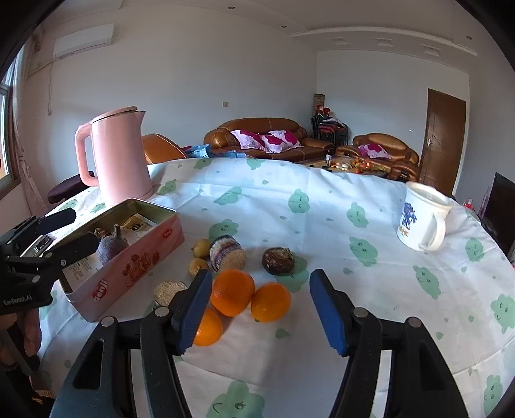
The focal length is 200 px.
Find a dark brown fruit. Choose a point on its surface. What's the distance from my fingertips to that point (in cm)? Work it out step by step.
Where the fingertips would meet: pixel (261, 275), depth ≈ 12.9 cm
Dark brown fruit: pixel (278, 260), depth ≈ 22.7 cm
Forward = object depth - fingertip depth = 22.7 - 12.9 = 9.8 cm
Right of the fingertips ≈ 2.1 cm
Down from the fingertips ≈ 0.9 cm
Total distance = sqrt(forward^2 + right^2 + down^2) = sqrt(9.8^2 + 2.1^2 + 0.9^2) = 10.1 cm
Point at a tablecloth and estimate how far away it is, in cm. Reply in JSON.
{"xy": [322, 209], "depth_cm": 37.7}
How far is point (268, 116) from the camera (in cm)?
322.7
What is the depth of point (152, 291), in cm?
19.9
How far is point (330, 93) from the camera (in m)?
3.586
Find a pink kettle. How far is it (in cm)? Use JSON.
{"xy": [119, 154], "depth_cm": 33.2}
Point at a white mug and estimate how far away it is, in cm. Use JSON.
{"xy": [422, 219], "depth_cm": 23.7}
